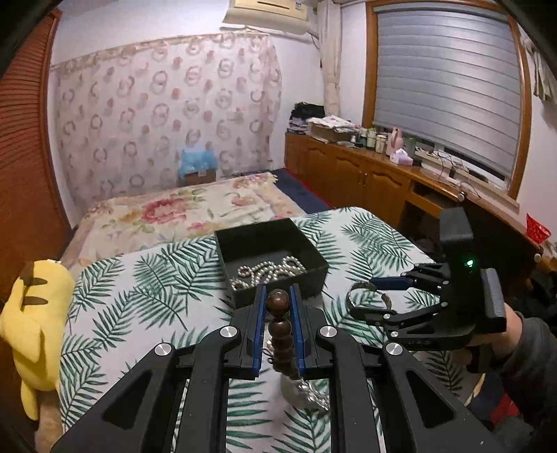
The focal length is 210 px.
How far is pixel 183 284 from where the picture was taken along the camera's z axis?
0.301m

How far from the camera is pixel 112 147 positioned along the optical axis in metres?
1.394

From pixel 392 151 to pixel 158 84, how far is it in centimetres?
208.9

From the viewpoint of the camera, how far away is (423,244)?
1410 mm

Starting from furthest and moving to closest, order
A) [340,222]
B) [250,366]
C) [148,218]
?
[148,218] → [340,222] → [250,366]

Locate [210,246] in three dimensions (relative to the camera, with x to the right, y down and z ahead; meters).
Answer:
(-0.125, 0.017, 0.378)

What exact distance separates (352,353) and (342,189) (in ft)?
5.840

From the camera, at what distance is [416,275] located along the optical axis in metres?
0.224

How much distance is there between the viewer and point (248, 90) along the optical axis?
1.741 m

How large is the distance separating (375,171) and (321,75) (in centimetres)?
152.5

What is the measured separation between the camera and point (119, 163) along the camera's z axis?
4.955 feet

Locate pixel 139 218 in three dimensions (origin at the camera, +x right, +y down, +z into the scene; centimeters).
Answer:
(-76.2, -10.2, 99.1)

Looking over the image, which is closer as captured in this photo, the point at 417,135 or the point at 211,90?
the point at 417,135

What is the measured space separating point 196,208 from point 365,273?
989 mm

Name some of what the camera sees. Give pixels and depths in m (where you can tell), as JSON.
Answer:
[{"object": "brown wooden bead bracelet", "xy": [279, 326]}, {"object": "yellow plush toy", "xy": [33, 314]}, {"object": "black open box", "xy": [275, 258], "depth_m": 0.361}]

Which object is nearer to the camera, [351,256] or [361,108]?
[351,256]

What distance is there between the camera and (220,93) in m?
1.661

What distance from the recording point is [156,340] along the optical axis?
21.7cm
